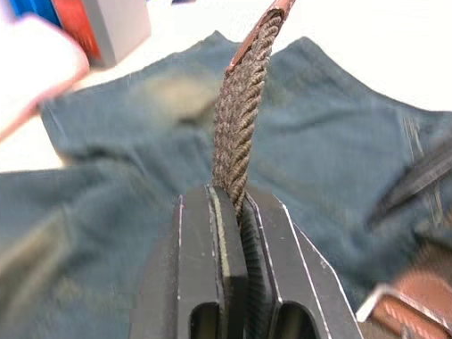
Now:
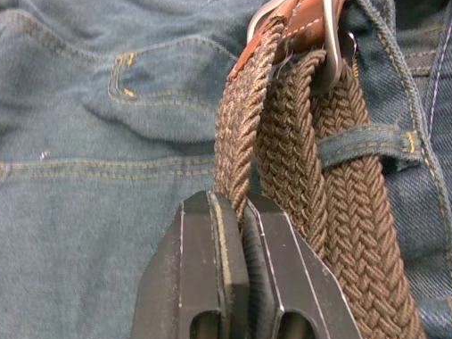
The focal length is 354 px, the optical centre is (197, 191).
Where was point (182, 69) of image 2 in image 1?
hidden
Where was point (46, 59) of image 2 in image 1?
[138, 206]
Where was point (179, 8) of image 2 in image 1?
hidden
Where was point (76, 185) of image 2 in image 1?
hidden
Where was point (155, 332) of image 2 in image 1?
on the gripper
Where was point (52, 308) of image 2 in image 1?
out of view
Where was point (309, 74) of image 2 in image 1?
out of view
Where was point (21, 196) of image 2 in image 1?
[85, 325]
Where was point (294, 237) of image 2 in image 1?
on the gripper
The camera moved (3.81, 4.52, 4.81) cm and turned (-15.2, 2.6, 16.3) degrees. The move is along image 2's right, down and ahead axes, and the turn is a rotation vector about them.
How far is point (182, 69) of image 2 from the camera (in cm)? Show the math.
Match in image 1: hidden, so can't triangulate
Estimated depth ~ 21.1 cm
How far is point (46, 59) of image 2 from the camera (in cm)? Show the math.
Match in image 1: (138, 206)
Lens distortion: small
Corrected for the turn = (138, 206) rotated by (15.2, -2.6, -16.3) degrees = (113, 131)
Disparity in y = 131 - 59 = 72 px
Pixels from centre = 131 - 191 = -60 px
Depth = (focal length * move down - pixels from centre * move ahead) / disparity = (354 * 4.52 - (-60) * 4.81) / 72 = (1600.08 - (-288.6)) / 72 = 1888.68 / 72 = 26.2 cm
